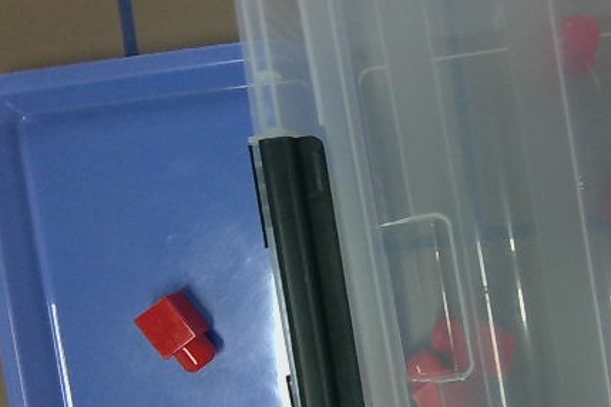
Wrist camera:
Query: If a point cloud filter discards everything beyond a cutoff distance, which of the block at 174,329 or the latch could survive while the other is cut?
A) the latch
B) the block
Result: A) the latch
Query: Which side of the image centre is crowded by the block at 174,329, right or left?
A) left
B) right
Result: A) left
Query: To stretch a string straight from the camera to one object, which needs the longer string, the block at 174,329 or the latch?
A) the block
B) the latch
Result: A) the block
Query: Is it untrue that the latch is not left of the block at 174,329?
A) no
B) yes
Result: A) no
